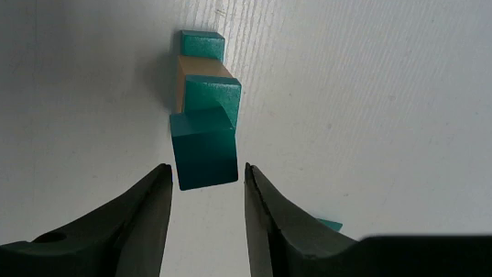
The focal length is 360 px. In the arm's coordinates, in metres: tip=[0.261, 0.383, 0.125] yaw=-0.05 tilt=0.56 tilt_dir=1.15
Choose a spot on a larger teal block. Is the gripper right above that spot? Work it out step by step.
Larger teal block: at (207, 92)
Going straight down, the gripper lands at: (207, 172)
Gap right in the image ≈ 0.004 m
Gap up in the image ≈ 0.029 m
Image right, in the arm's axes = (cos(yaw), sin(yaw)) = (cos(-0.05), sin(-0.05)) = (0.999, -0.050)
Image up, in the arm's axes = (-sin(yaw), cos(yaw)) = (0.050, 0.999)
Move = gap right × image right + gap up × image up = 0.004 × (0.999, -0.050) + 0.029 × (0.050, 0.999) = (0.005, 0.029) m
New position = tip + move = (0.261, 0.383) + (0.005, 0.029) = (0.266, 0.412) m
Distance to move = √(0.005² + 0.029²) = 0.029 m
Lined up (within 0.02 m)? 0.029 ≥ 0.02, so no
